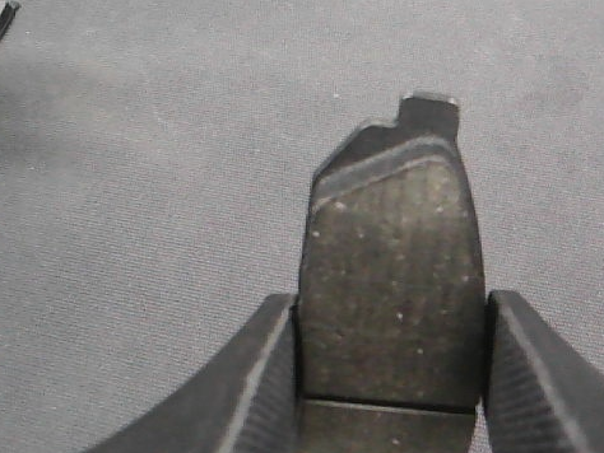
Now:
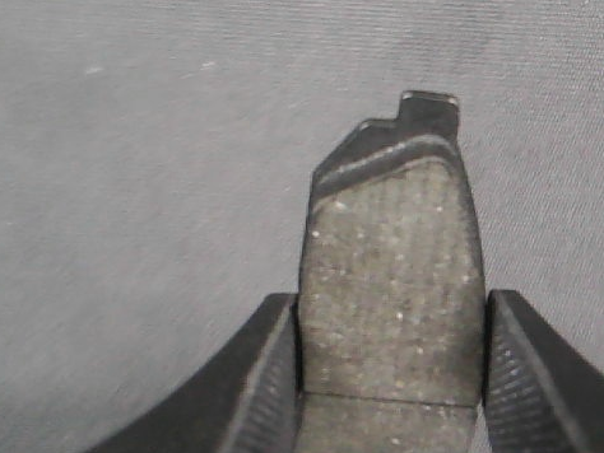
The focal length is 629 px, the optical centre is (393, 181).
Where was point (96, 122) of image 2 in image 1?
[326, 124]
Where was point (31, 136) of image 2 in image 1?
[285, 128]
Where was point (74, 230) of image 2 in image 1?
[302, 180]
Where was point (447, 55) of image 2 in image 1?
[551, 105]
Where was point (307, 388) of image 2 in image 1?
moved
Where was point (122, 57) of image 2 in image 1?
[348, 92]
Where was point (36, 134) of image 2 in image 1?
[288, 126]
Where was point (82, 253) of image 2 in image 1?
[305, 193]
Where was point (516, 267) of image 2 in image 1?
[594, 227]
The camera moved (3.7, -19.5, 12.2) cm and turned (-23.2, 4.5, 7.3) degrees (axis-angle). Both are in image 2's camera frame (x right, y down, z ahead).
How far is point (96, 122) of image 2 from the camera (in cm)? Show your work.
Match in image 1: (326, 124)
Lens distortion: small
Corrected for the turn = (326, 124) rotated by (23.2, -4.5, -7.3) degrees = (237, -146)
Shift in y = -146 - 122 = -268 px
Pixels from centre = -146 - 181 = -327 px
Depth = (focal length * move down - pixels from centre * move ahead) / shift = (629 * (-19.5) - (-327) * 12.2) / (-268) = (-12265.5 - (-3989.4)) / (-268) = -8276.1 / (-268) = 30.9 cm
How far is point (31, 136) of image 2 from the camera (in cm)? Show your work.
Match in image 1: (285, 128)
Lens distortion: small
Corrected for the turn = (285, 128) rotated by (23.2, -4.5, -7.3) degrees = (191, -136)
Shift in y = -136 - 136 = -272 px
Pixels from centre = -136 - 181 = -317 px
Depth = (focal length * move down - pixels from centre * move ahead) / shift = (629 * (-19.5) - (-317) * 12.2) / (-272) = (-12265.5 - (-3867.4)) / (-272) = -8398.1 / (-272) = 30.9 cm
